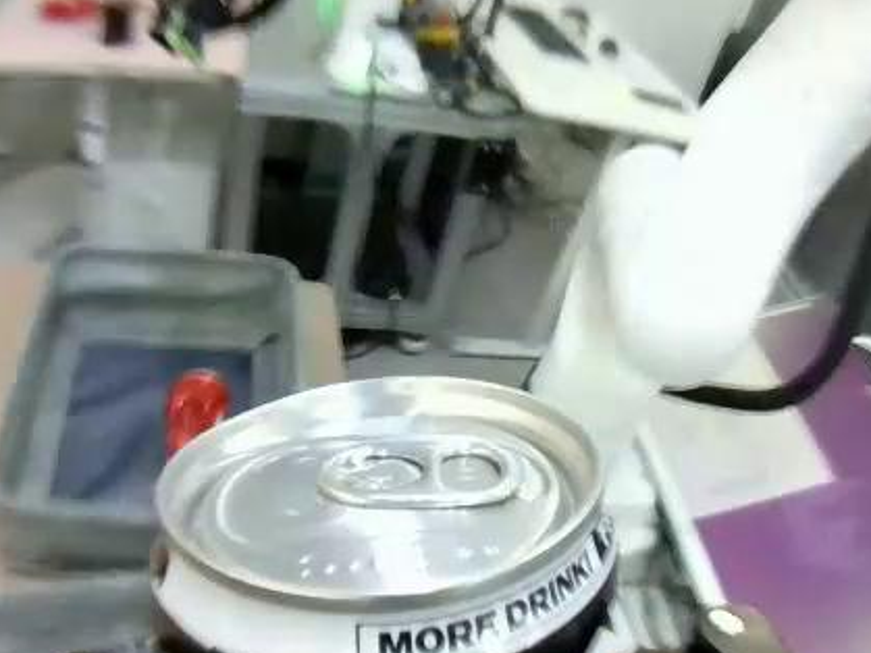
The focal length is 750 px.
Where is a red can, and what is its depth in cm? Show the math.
Position in the image: (200, 394)
Edges: (167, 422), (223, 383)
Size in the image = sqrt((223 - 167)^2 + (422 - 383)^2) = 68 px
Physical size ≈ 5.5 cm
Depth = focal length * physical size / size in the image = 750 * 5.5 / 68 = 60.7 cm
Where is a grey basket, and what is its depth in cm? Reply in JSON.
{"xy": [148, 298], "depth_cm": 66.8}
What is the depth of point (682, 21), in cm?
295.1
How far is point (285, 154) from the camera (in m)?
2.341
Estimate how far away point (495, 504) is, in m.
0.103
